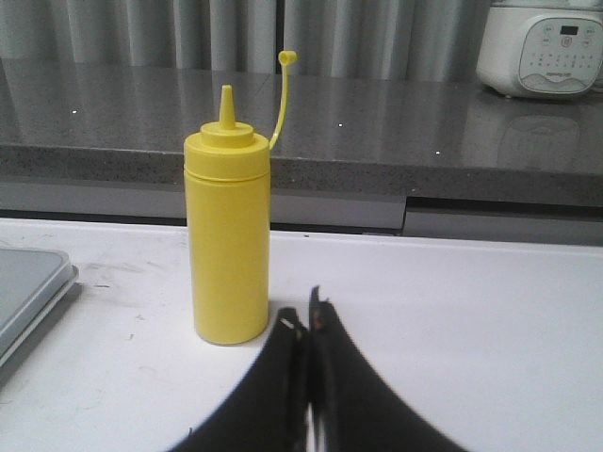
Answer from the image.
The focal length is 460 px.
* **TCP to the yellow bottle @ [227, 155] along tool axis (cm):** 20.4
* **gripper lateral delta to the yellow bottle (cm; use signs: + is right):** -5.2
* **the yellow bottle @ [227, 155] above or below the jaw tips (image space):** above
